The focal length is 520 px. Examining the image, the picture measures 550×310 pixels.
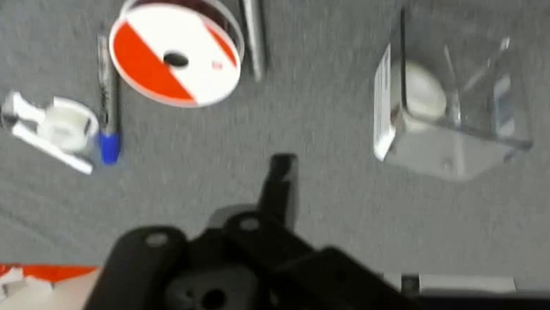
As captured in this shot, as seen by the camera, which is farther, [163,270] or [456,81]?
[456,81]

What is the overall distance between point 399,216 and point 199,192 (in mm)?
235

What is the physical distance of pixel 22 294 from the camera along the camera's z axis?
2.647 metres

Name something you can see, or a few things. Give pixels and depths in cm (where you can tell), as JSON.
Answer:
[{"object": "clear box", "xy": [450, 147]}, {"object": "red-and-white ribbon spool", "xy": [174, 54], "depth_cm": 42.5}]

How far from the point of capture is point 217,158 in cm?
55.5

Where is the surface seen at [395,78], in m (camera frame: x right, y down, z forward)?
(0.078, -0.050, 0.327)

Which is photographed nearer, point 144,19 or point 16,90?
point 144,19

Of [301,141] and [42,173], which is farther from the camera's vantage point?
[42,173]

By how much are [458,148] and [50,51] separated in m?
0.344

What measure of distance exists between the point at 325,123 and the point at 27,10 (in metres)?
0.260

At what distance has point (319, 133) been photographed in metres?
0.503

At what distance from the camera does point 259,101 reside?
476 mm

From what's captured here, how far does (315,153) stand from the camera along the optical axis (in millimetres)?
529

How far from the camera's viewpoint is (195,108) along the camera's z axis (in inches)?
19.53

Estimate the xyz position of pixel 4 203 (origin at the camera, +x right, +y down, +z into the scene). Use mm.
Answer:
(-321, 56, 681)

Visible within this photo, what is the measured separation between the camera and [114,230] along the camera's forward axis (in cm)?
71.1

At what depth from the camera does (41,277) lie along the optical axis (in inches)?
97.55
